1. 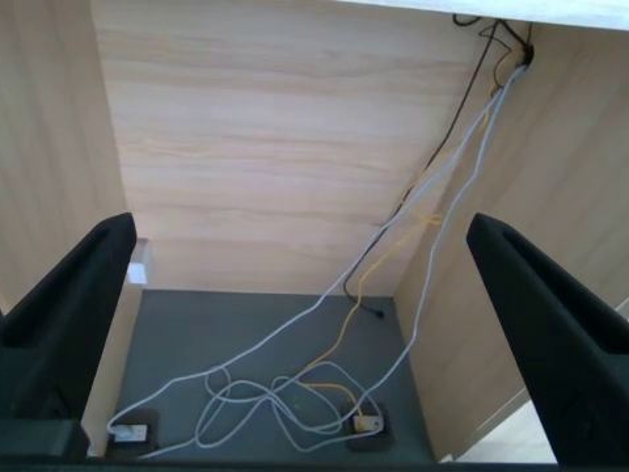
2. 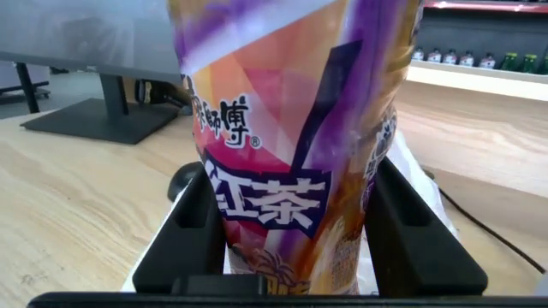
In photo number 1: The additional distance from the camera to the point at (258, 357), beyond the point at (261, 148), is 8 inches.
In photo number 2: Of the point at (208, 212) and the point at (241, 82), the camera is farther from the point at (208, 212).
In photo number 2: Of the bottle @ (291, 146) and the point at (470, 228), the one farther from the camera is the point at (470, 228).
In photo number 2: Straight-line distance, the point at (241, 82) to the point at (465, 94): 19 inches.
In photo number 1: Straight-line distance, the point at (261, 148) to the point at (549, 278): 33 inches.
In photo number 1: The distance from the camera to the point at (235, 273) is 47 inches.
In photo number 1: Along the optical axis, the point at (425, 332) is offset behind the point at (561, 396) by 40 inches.
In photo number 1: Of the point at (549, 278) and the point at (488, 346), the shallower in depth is the point at (549, 278).
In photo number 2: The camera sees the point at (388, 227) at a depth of 3 inches.
